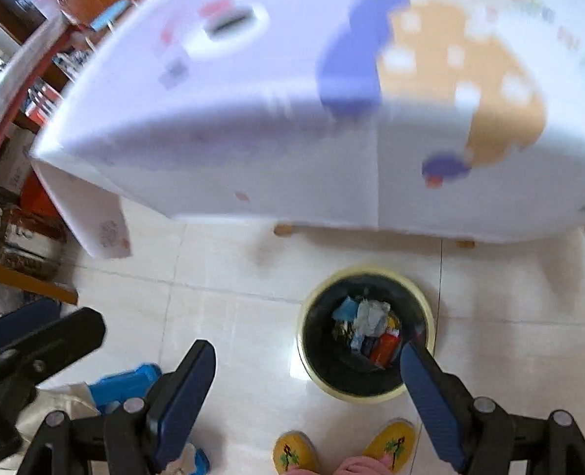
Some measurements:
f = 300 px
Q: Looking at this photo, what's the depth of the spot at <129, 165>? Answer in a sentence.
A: From the lens, the spot at <129, 165> is about 226 millimetres away.
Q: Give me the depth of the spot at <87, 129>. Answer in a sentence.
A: The camera's distance to the spot at <87, 129> comes out to 191 millimetres.
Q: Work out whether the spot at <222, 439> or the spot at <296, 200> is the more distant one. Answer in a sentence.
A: Ranking the spot at <222, 439> and the spot at <296, 200> by depth, the farther comes out as the spot at <222, 439>.
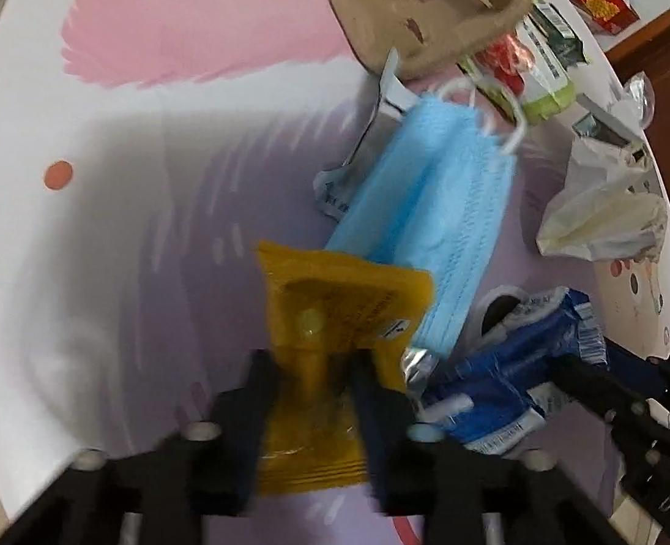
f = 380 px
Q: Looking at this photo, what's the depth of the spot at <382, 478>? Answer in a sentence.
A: From the lens, the spot at <382, 478> is about 69 millimetres away.
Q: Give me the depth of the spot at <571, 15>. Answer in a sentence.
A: The camera's distance to the spot at <571, 15> comes out to 358 millimetres.
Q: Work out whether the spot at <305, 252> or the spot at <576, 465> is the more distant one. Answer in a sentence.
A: Ranking the spot at <305, 252> and the spot at <576, 465> by depth, the farther comes out as the spot at <576, 465>.
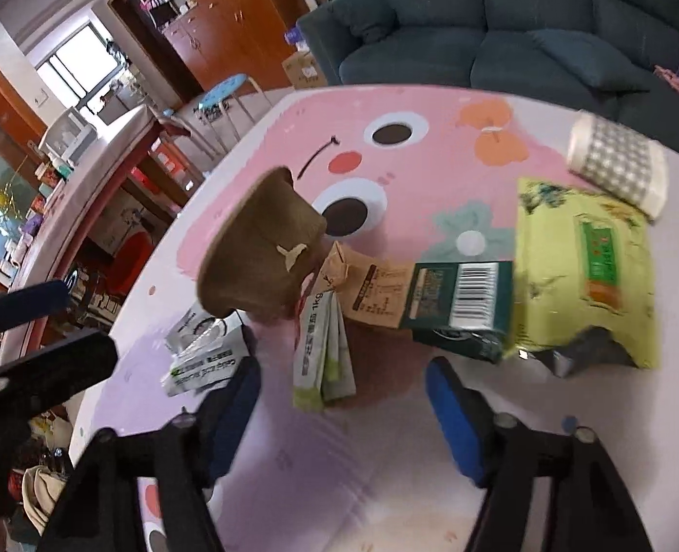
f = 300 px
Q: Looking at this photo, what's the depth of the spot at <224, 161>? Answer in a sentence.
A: From the lens, the spot at <224, 161> is about 372 millimetres away.
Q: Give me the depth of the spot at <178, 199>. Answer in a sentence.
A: The camera's distance to the spot at <178, 199> comes out to 1150 millimetres.
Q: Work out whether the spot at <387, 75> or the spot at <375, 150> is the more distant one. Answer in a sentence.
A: Ranking the spot at <387, 75> and the spot at <375, 150> by depth, the farther comes out as the spot at <387, 75>.
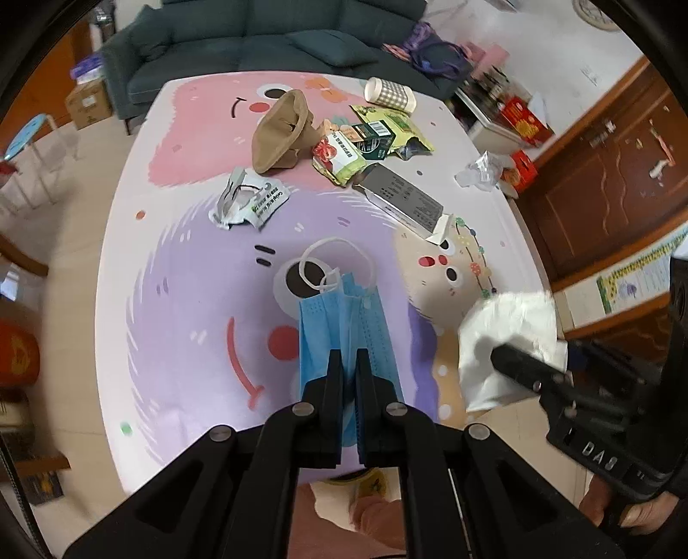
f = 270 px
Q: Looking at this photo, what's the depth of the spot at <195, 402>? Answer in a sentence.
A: From the lens, the spot at <195, 402> is about 194 millimetres away.
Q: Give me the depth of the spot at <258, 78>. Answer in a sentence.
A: The camera's distance to the spot at <258, 78> comes out to 368 millimetres.
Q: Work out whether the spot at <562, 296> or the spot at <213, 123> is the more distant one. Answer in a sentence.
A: Ranking the spot at <562, 296> and the spot at <213, 123> by depth, the farther comes out as the spot at <562, 296>.
